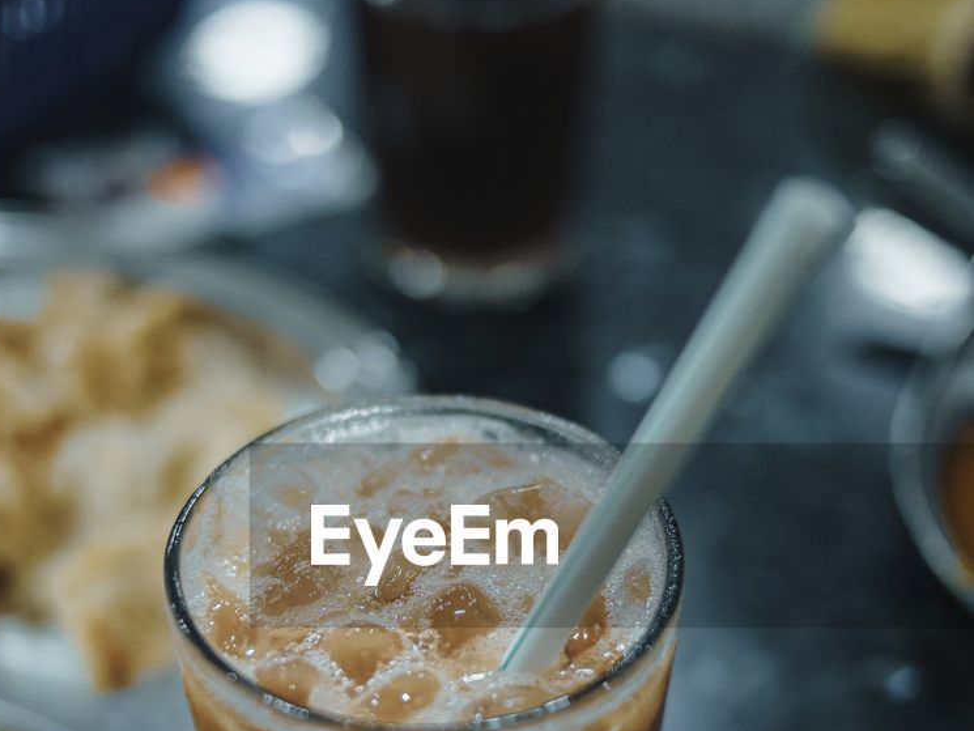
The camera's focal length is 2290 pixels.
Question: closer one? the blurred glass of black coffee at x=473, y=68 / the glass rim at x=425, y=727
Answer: the glass rim

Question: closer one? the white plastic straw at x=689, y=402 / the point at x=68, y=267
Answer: the white plastic straw at x=689, y=402

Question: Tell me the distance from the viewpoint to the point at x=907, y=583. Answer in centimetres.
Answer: 56.1 centimetres

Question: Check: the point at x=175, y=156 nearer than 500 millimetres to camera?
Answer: no

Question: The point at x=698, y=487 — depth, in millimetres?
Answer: 599 millimetres

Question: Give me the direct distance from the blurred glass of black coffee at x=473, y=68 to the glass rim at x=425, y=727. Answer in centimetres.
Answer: 31.3 centimetres

